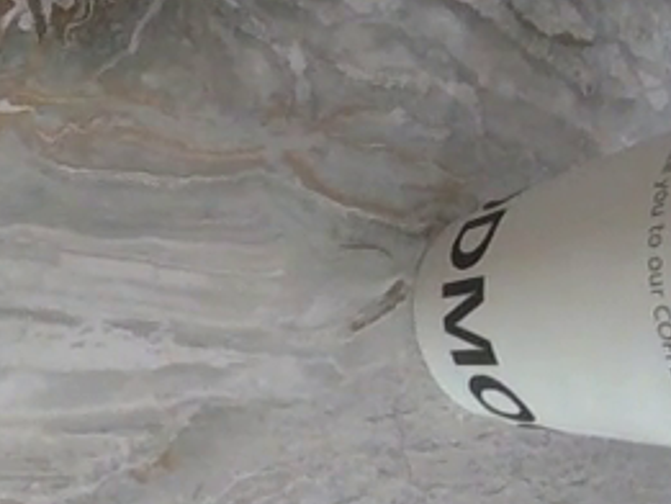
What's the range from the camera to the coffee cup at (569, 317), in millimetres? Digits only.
238
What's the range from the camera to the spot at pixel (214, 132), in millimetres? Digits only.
259
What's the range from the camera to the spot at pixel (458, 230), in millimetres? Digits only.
289
